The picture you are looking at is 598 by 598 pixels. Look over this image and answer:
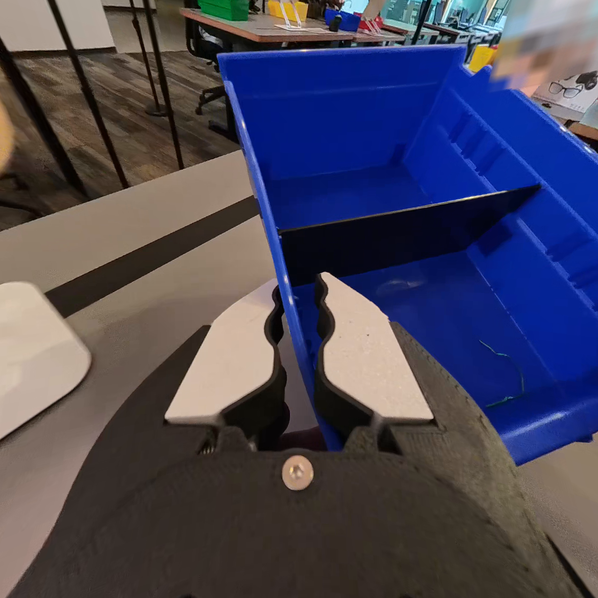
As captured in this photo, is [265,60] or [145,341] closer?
[265,60]

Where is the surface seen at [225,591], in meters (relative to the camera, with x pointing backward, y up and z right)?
(-0.036, -0.043, -0.011)

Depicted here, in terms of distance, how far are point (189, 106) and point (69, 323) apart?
3204mm

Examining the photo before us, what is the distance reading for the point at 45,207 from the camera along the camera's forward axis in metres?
1.399

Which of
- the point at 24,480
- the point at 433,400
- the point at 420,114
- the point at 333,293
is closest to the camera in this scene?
the point at 433,400

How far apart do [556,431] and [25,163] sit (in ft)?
8.519

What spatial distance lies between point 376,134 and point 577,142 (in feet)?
0.502

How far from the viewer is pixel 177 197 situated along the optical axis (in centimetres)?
41.9

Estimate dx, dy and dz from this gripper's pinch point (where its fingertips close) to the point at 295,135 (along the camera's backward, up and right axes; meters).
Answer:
(-0.093, 0.143, -0.004)

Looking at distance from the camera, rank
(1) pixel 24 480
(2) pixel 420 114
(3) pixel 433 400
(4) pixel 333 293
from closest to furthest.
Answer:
(3) pixel 433 400 → (4) pixel 333 293 → (1) pixel 24 480 → (2) pixel 420 114

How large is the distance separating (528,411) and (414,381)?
0.137m

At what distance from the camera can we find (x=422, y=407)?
65mm

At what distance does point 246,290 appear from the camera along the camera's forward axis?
12.64 inches

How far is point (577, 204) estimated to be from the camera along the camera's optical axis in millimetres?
165

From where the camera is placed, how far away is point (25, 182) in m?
1.507

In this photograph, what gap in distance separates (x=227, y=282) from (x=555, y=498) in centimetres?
39.2

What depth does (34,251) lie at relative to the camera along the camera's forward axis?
312 mm

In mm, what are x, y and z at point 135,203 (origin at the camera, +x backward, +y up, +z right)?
(-394, 150, -256)

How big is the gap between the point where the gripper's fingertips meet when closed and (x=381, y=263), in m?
0.099

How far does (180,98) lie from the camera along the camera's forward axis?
105.66 inches

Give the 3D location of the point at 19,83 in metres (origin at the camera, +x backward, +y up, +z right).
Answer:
(-1.137, 0.977, -1.268)

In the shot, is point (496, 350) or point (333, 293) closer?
point (333, 293)

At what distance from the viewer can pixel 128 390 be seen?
232 millimetres

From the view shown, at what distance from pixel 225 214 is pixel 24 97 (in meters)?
1.606

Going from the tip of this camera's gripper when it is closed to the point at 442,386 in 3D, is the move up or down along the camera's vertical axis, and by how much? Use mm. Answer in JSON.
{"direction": "down", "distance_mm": 35}

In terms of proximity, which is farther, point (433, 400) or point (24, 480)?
point (24, 480)

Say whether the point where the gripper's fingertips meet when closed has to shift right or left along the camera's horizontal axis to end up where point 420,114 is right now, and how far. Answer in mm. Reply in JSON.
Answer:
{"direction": "right", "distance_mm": 120}
